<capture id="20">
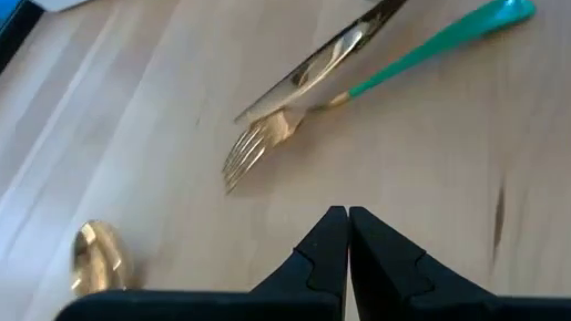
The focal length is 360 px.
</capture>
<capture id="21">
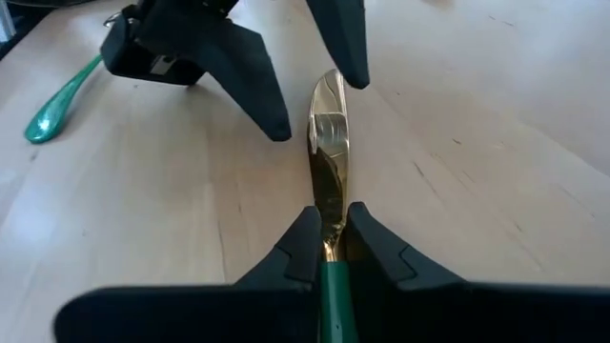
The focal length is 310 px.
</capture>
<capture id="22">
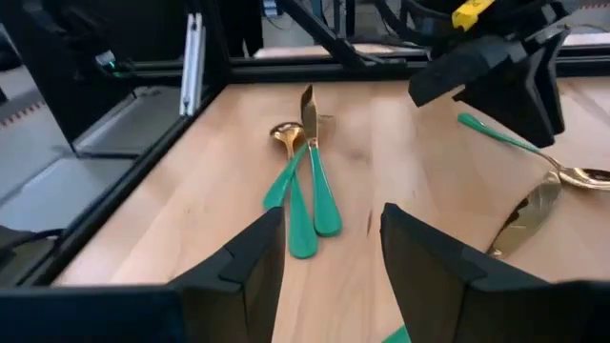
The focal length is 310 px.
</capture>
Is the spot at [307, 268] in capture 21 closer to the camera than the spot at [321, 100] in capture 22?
yes

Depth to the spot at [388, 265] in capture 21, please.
6.6 centimetres

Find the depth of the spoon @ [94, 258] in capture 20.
18.8 centimetres

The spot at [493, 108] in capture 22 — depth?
23.9 centimetres

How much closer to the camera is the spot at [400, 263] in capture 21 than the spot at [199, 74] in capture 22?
39.1 centimetres

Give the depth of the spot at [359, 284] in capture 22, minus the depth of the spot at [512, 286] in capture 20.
8.4 centimetres

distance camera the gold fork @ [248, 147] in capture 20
19.7 centimetres

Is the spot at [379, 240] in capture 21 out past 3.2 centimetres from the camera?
yes

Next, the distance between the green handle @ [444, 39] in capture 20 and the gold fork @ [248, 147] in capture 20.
11.3 centimetres

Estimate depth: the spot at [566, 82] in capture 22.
39.4 centimetres

